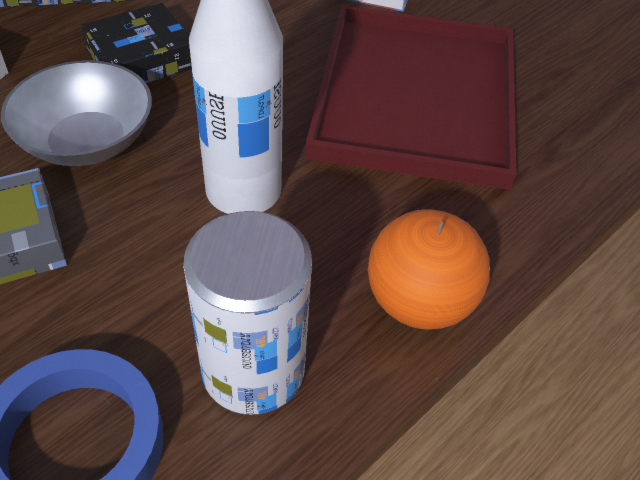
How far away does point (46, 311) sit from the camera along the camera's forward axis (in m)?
0.473

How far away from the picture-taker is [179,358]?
1.493 ft

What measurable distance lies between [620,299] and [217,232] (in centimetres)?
111.9

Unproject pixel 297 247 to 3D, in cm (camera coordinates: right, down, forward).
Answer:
(-1.2, 0.4, 36.2)

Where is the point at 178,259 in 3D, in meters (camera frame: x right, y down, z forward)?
(-0.103, 0.014, 0.506)

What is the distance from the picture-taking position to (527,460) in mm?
1090

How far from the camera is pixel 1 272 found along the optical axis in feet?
1.561

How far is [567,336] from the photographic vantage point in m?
1.239

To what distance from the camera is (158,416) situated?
40.5cm

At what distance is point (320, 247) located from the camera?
520mm

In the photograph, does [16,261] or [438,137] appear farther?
[438,137]

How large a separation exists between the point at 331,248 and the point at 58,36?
0.359m

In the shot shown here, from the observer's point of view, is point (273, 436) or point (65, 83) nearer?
point (273, 436)

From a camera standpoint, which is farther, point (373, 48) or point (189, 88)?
point (373, 48)

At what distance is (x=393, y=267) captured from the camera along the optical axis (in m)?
0.435

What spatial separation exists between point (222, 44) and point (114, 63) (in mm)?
217

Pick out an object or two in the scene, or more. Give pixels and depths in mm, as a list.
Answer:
- tray (418, 98): 631 mm
- can (250, 308): 340 mm

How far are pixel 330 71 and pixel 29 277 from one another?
311 millimetres
